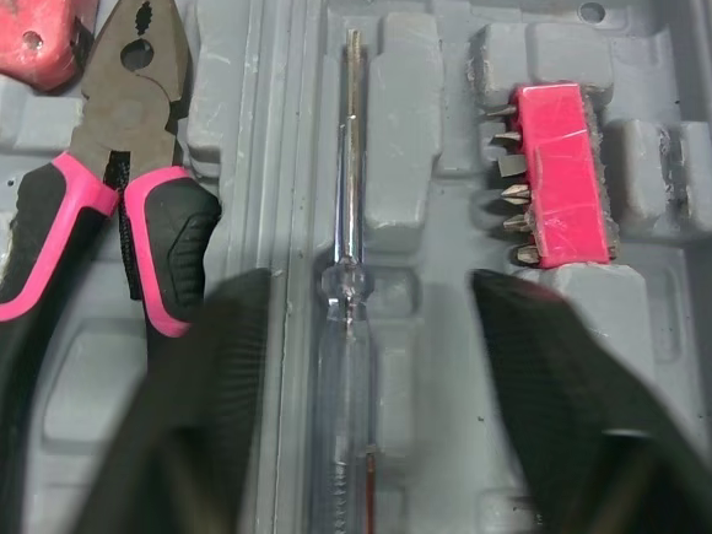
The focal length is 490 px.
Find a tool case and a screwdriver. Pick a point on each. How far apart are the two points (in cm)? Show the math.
Tool case: pixel (462, 25), depth ≈ 14.1 cm
Screwdriver: pixel (346, 381), depth ≈ 11.5 cm
Difference across the image ≈ 10.3 cm
Depth difference = 14.1 - 11.5 = 2.6 cm
Distance = √(difference across the image² + depth difference²) = √(10.3² + 2.6²) = 10.6 cm
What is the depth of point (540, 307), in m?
0.077
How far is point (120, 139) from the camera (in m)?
0.124
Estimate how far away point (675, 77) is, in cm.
13.8
